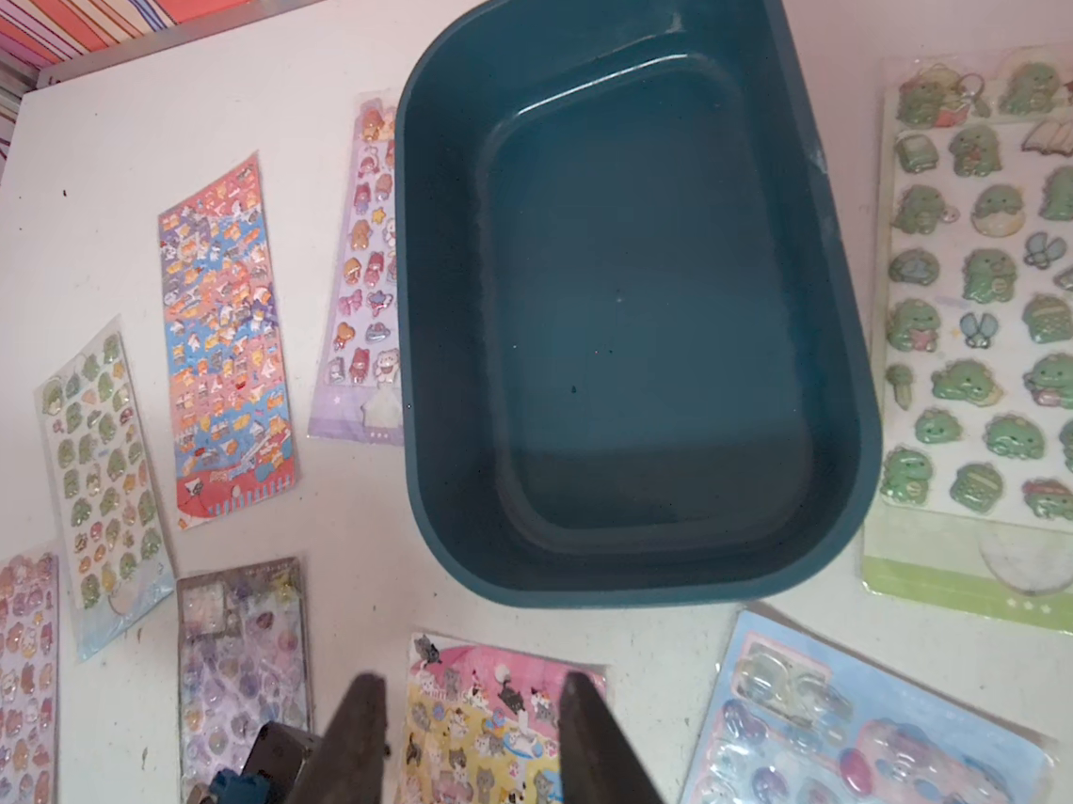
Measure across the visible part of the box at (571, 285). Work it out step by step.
Real size ≈ 17.4 cm
Edge pixels: (397, 316), (840, 239)
Size in the image = sqrt((840 - 397)^2 + (316 - 239)^2) = 450 px
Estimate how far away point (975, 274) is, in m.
0.24
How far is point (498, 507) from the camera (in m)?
0.30
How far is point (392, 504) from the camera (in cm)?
33.7
